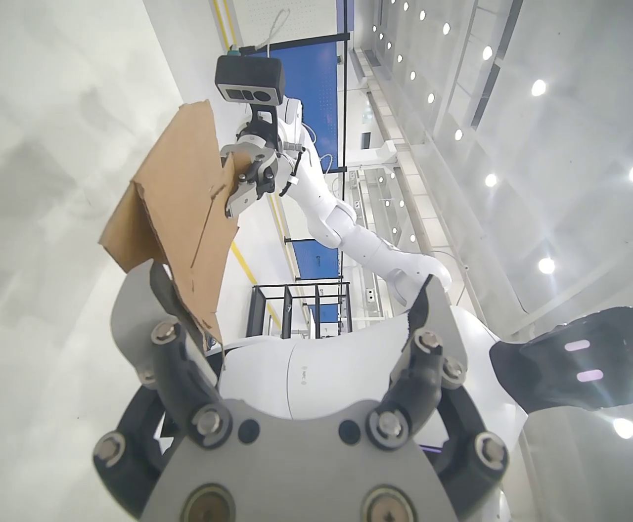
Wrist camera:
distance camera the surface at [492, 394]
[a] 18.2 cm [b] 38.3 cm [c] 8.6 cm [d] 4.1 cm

[b] 38.3 cm

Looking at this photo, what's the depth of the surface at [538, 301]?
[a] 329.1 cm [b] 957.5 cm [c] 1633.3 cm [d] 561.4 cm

[a] 329.1 cm

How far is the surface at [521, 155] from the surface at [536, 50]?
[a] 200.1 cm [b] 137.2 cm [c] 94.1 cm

[b] 137.2 cm

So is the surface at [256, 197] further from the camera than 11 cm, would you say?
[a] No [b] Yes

[b] Yes

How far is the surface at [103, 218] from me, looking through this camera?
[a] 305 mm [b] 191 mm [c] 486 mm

[a] 305 mm

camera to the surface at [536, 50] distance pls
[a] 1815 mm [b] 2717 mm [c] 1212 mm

[b] 2717 mm

